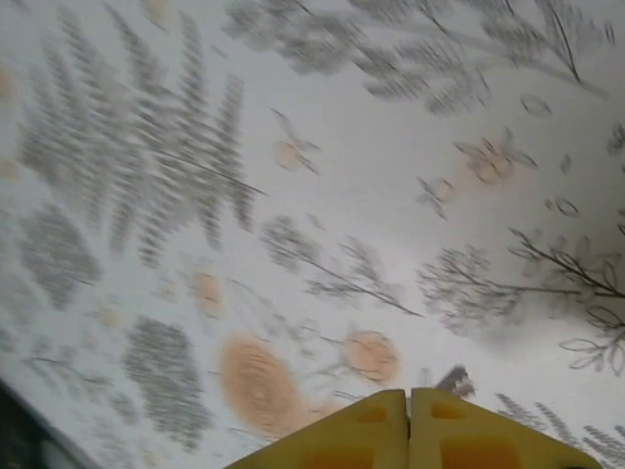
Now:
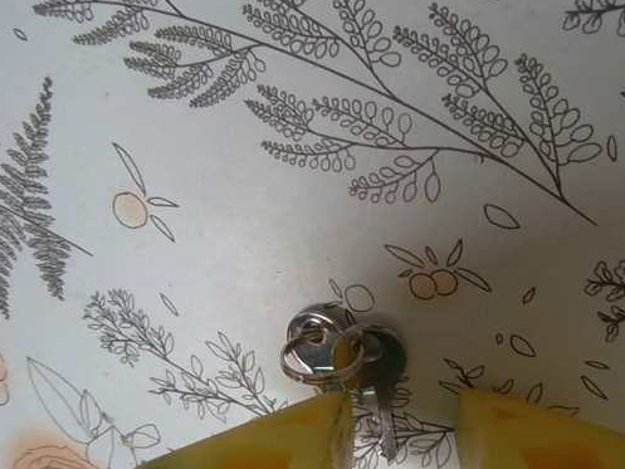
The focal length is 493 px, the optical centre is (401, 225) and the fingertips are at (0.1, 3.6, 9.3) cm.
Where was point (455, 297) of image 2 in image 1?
[511, 176]
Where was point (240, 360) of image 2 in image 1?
[367, 256]
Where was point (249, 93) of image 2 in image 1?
[355, 55]
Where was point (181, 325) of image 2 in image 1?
[324, 235]
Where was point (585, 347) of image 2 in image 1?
[616, 200]
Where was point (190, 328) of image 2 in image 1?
[330, 237]
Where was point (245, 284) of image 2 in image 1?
[364, 195]
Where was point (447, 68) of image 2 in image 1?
[482, 3]
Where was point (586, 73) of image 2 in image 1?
out of view
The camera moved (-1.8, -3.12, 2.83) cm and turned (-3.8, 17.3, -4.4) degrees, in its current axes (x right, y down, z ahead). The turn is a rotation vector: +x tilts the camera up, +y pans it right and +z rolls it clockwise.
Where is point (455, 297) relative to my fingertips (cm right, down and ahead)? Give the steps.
In image 1: (511, 176)
Lens distortion: small
Without the rotation = (511, 176) rotated by (3.8, -17.3, 4.4) degrees = (365, 147)
Shift in y = 147 - 297 = -150 px
Pixels from centre = 147 - 225 = -78 px
Depth = (focal length * move down - pixels from centre * move ahead) / shift = (493 * (-3.12) - (-78) * 2.83) / (-150) = (-1538.16 - (-220.74)) / (-150) = -1317.42 / (-150) = 8.8 cm
Right of the camera = (x - centre x) * depth / focal length = (455 - 401) * 8.8 / 493 = 1.0 cm
Down from the camera = (y - centre y) * depth / focal length = (297 - 225) * 8.8 / 493 = 1.3 cm
From the fingertips = (right, down, depth) - fingertips = (1.0, 1.3, 8.8) - (0.1, 3.6, 9.3) = (0.9, -2.3, -0.5) cm
Between the fingers? no
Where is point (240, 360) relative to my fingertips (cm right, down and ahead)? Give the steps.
In image 1: (367, 256)
Lens distortion: small
Without the rotation = (367, 256) rotated by (3.8, -17.3, 4.4) degrees = (208, 215)
Shift in y = 215 - 360 = -145 px
Pixels from centre = 215 - 225 = -10 px
Depth = (focal length * move down - pixels from centre * move ahead) / shift = (493 * (-3.12) - (-10) * 2.83) / (-145) = (-1538.16 - (-28.3)) / (-145) = -1509.86 / (-145) = 10.4 cm
Right of the camera = (x - centre x) * depth / focal length = (240 - 401) * 10.4 / 493 = -3.4 cm
Down from the camera = (y - centre y) * depth / focal length = (360 - 225) * 10.4 / 493 = 2.8 cm
From the fingertips = (right, down, depth) - fingertips = (-3.4, 2.8, 10.4) - (0.1, 3.6, 9.3) = (-3.5, -0.8, 1.1) cm
Between the fingers? maybe
